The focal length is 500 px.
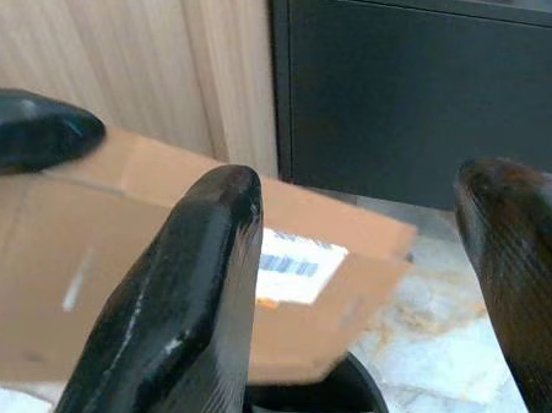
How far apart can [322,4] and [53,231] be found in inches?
16.94

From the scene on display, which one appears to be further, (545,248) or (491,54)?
(491,54)

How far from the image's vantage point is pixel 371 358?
84.4cm

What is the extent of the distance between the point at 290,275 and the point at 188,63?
0.25m

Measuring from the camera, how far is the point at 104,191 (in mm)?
215

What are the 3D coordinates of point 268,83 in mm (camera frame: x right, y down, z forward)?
(-10, -151, 623)

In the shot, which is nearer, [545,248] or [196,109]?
[545,248]

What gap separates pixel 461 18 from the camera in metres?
0.52

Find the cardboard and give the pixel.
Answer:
(109, 224)

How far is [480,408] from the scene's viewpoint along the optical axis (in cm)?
77.4

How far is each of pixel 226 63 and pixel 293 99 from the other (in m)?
0.20

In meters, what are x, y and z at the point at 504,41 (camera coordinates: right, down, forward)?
(0.244, -0.177, 0.519)

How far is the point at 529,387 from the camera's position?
0.07m

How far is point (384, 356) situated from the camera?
2.770 feet

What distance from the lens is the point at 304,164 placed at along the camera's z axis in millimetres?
763

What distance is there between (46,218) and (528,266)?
0.631ft

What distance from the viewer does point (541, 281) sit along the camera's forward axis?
64 mm
